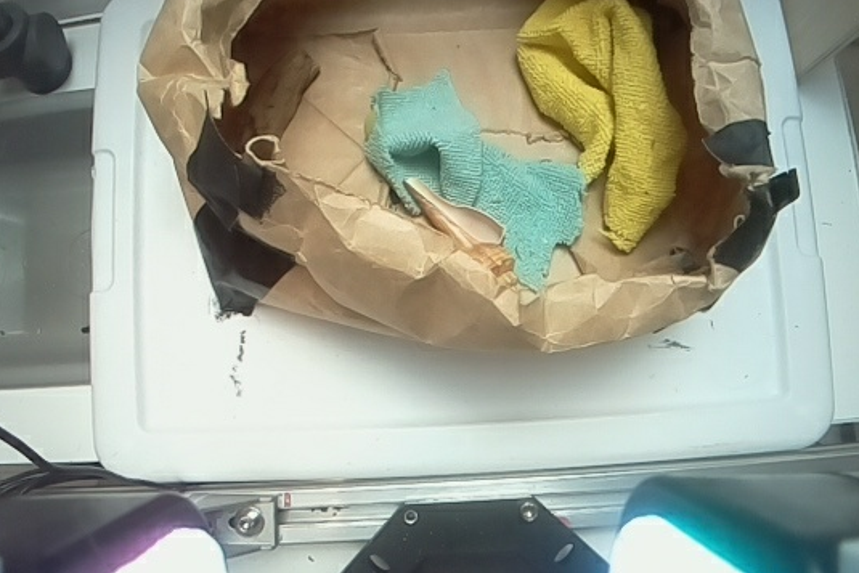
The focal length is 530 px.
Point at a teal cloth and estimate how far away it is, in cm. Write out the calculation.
Position in the image: (426, 138)
Edges: (372, 99), (567, 244)
Size in pixels = √((567 − 372)² + (244 − 99)²) = 243 px
Real size ≈ 13.2 cm
Depth = focal length × real size ÷ size in pixels = 530 × 13.2 ÷ 243 = 28.8 cm
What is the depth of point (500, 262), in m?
0.268
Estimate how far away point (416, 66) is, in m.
0.307
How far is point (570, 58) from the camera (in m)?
0.281
